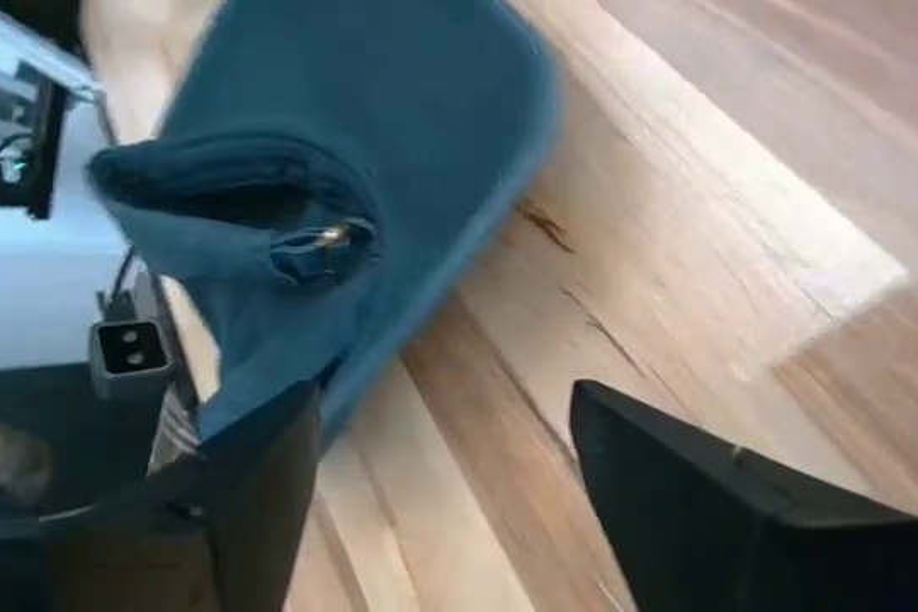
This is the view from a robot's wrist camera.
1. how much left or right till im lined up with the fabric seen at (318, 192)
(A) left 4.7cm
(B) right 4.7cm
(A)
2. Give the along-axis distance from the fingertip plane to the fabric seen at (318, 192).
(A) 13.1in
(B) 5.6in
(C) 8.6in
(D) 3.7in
(B)
